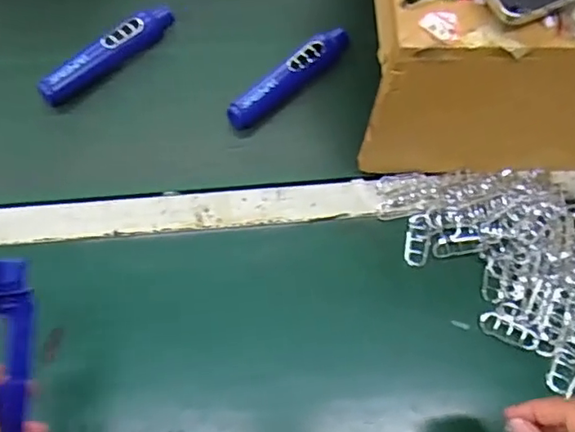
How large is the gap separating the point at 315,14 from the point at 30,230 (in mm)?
447

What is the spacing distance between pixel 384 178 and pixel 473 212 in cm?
9.7

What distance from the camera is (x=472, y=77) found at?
0.460 metres

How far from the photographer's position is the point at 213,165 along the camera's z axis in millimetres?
841

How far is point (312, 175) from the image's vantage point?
837 mm

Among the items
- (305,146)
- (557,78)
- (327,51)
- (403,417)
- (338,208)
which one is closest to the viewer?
(557,78)

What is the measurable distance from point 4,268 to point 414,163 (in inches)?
15.78

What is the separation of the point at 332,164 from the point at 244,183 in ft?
0.437

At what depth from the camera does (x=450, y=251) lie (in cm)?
57.6

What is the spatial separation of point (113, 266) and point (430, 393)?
12.73 inches

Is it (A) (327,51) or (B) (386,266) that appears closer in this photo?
(B) (386,266)

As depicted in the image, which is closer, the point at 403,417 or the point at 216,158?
the point at 403,417

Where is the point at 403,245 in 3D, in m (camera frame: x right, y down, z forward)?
(0.118, 0.030, 0.577)

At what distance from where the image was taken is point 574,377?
527 mm

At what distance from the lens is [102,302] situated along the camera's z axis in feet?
1.760

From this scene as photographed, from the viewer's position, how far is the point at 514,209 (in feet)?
1.899

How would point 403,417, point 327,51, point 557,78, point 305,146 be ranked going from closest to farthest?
point 557,78 < point 403,417 < point 327,51 < point 305,146

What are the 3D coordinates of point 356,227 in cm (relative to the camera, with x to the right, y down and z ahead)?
(7.1, 1.2, 58.4)

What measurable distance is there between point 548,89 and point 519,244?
15.3 cm

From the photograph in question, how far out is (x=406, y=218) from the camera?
58.6 centimetres

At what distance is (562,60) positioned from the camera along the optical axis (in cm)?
44.1

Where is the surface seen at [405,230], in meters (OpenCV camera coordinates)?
(0.120, 0.015, 0.582)

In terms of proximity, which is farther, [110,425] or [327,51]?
[327,51]
